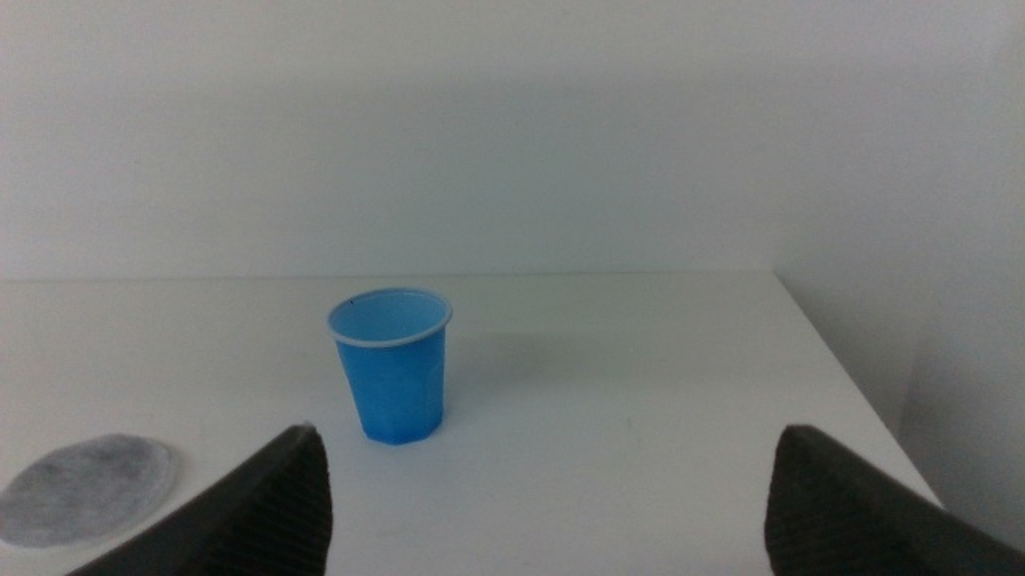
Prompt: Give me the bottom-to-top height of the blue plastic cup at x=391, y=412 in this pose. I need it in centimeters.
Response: 7.6

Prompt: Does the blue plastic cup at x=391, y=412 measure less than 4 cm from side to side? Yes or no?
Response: no

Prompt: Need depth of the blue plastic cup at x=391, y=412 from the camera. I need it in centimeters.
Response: 41.9

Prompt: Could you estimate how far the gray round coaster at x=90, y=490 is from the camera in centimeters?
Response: 39.5

